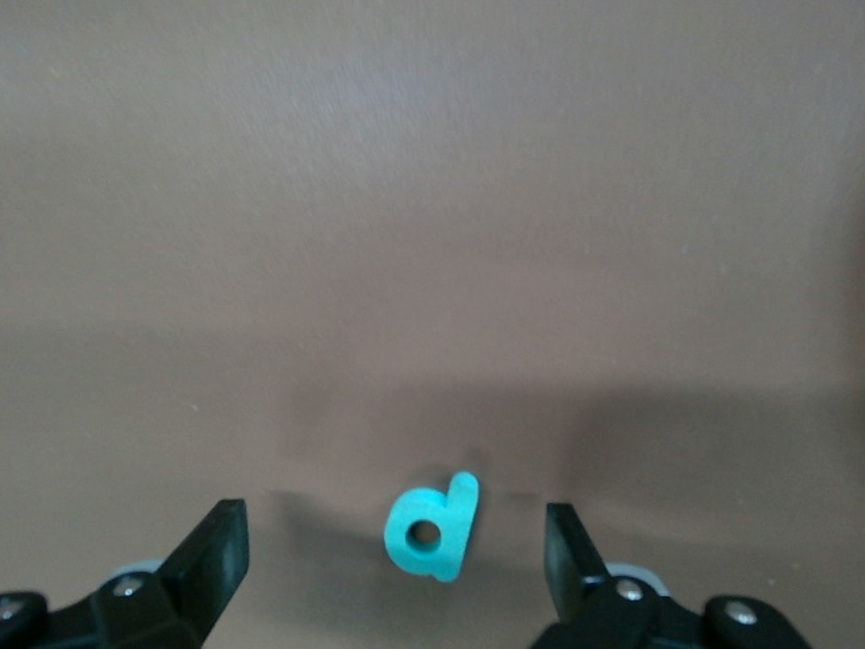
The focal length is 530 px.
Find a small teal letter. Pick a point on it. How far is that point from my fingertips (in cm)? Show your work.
Where the fingertips would meet: at (401, 517), depth ≈ 16.4 cm
Small teal letter: at (452, 510), depth ≈ 15.1 cm
Forward = object depth − fingertip depth = 15.1 − 16.4 = -1.3 cm
Right of the fingertips ≈ 1.6 cm
Down from the fingertips ≈ -0.6 cm
Distance = √(forward² + right² + down²) = √((-1.3)² + 1.6² + (-0.6)²) = 2.1 cm
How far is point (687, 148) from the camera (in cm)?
13.9
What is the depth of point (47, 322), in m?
0.169
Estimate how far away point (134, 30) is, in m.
0.154
